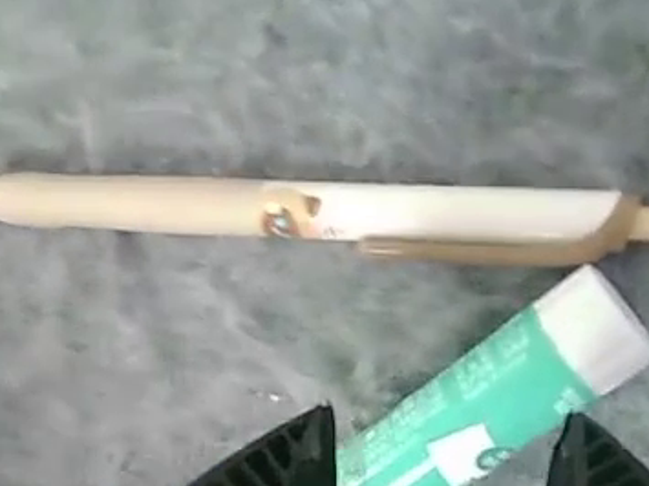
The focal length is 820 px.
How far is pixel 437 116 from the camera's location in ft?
0.502

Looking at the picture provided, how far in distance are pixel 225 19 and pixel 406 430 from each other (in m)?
0.086

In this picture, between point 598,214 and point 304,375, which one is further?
point 304,375

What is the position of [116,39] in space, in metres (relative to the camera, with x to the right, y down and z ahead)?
(-0.041, -0.041, 0.174)

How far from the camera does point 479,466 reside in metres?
0.138

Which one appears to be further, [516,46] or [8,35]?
[8,35]

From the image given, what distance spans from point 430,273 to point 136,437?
74 millimetres

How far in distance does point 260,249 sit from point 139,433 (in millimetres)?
49

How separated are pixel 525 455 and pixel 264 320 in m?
0.058

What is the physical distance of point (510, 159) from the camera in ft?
0.488

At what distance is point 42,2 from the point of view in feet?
0.589

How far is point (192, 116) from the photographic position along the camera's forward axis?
6.67 inches

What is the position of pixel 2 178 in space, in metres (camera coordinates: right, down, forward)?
(-0.066, -0.013, 0.180)

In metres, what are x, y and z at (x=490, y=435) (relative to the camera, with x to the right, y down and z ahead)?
(0.028, 0.033, 0.136)

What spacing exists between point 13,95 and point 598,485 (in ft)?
0.466

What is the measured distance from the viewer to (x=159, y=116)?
0.564ft

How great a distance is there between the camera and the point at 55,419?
7.32 inches

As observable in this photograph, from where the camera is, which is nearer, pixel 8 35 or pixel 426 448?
pixel 426 448

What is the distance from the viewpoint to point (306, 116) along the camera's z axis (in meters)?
0.161

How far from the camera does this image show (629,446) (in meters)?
0.145
